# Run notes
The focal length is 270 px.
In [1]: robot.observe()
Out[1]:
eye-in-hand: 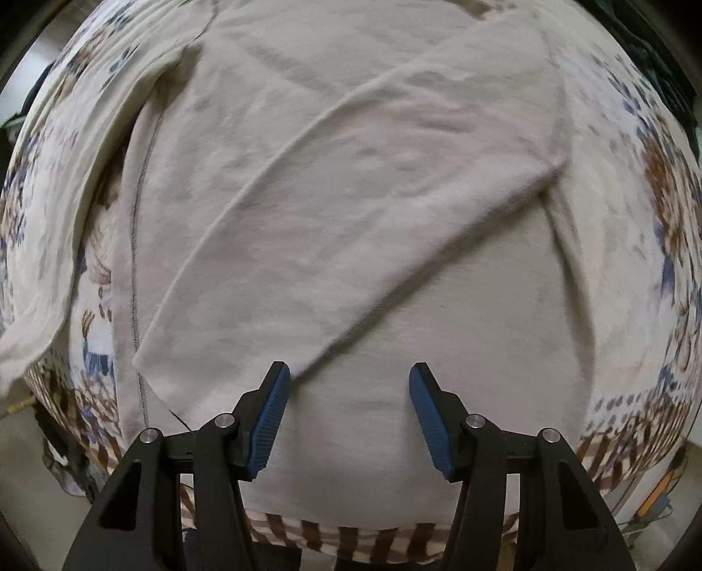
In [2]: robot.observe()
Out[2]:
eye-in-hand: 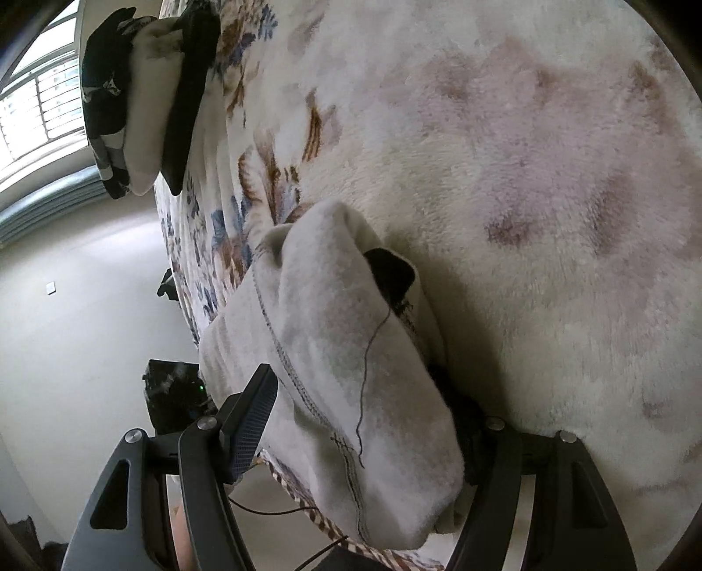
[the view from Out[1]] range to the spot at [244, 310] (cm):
12
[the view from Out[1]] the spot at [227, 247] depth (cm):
12
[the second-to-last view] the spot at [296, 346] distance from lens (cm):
12
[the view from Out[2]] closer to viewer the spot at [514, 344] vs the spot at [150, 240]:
spot at [514, 344]
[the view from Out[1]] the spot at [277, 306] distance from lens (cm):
12
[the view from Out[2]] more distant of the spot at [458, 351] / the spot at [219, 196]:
spot at [219, 196]
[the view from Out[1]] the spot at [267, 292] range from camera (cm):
12
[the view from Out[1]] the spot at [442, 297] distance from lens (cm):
11
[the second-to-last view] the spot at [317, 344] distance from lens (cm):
12
